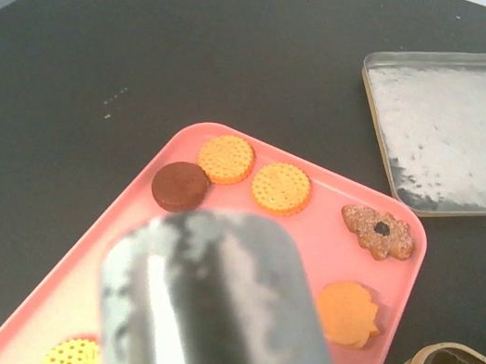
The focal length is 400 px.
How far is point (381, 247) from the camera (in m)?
0.283
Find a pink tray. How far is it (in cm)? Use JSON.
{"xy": [56, 315], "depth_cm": 27.6}
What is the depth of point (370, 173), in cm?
33.5
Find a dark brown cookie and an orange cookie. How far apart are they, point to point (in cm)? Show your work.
Dark brown cookie: pixel (179, 184), depth ≈ 31.8 cm
Orange cookie: pixel (280, 183), depth ≈ 31.9 cm
Offset across the image ≈ 8.0 cm
Depth offset = 31.9 - 31.8 = 0.1 cm
Total distance = √(offset across the image² + depth offset²) = √(8.0² + 0.1²) = 8.0 cm
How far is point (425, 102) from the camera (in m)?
0.371
